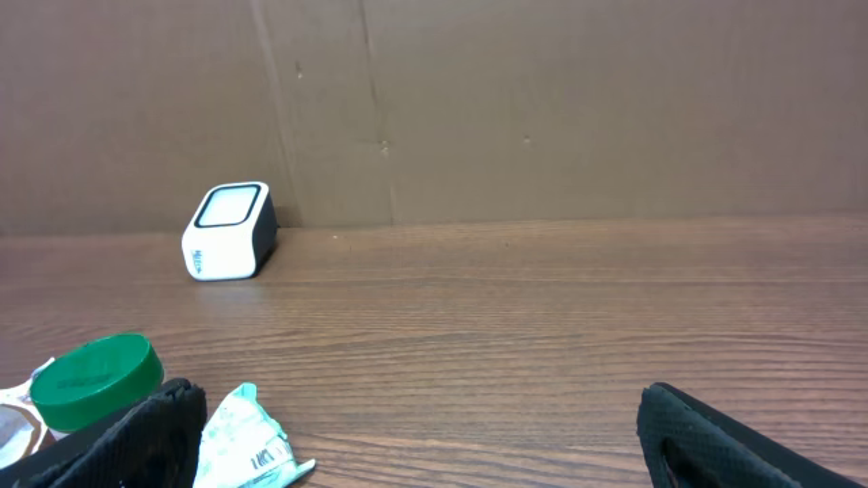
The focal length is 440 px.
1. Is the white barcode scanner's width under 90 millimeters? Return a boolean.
False
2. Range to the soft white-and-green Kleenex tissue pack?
276 millimeters, roughly.
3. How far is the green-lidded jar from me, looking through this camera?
Estimated at 274 millimeters.
